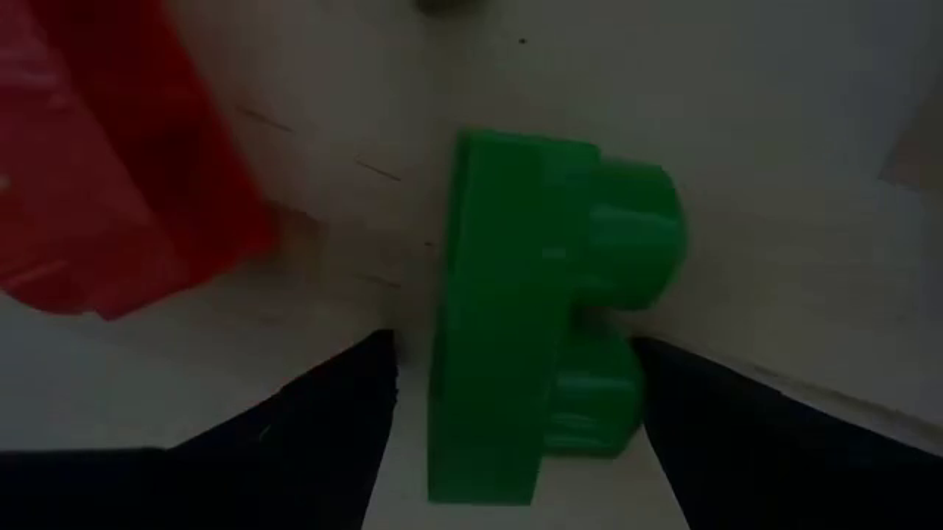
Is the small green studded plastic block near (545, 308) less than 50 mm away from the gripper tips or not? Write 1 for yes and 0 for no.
1
